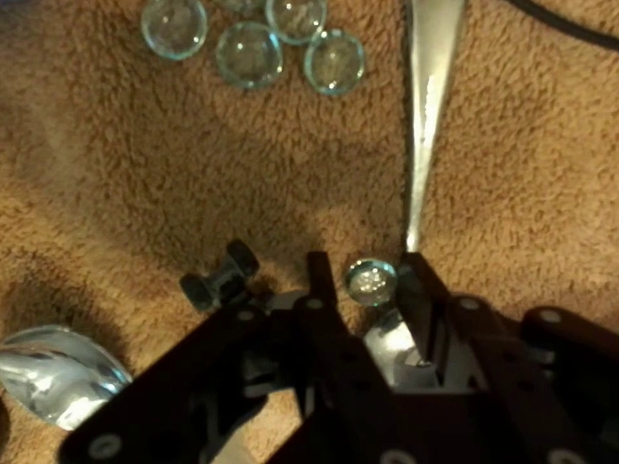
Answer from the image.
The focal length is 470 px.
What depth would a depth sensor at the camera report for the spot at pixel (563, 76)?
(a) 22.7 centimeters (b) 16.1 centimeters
b
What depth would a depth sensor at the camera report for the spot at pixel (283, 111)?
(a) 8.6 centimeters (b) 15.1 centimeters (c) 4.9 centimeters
b
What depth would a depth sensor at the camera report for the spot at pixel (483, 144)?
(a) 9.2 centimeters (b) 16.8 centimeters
b
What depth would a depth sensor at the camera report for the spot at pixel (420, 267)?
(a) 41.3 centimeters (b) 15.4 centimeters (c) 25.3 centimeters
b
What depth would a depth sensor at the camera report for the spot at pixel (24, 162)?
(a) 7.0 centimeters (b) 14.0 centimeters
b
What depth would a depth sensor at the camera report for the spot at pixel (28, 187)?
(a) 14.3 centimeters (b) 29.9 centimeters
a
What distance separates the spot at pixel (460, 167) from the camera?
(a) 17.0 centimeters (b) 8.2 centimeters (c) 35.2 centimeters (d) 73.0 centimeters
a
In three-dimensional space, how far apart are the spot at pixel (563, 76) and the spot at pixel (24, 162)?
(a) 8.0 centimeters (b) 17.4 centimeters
b
